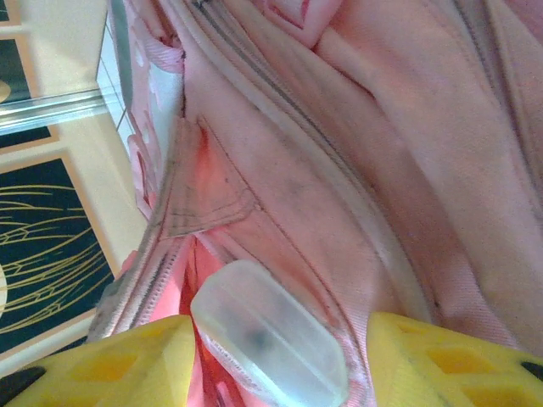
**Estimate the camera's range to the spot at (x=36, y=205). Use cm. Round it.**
64

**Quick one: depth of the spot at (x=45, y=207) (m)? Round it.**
0.65

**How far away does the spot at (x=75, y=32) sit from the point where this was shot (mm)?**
465

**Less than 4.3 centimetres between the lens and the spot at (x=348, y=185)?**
No.

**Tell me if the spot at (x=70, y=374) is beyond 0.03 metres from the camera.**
Yes.

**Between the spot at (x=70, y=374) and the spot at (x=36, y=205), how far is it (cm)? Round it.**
71

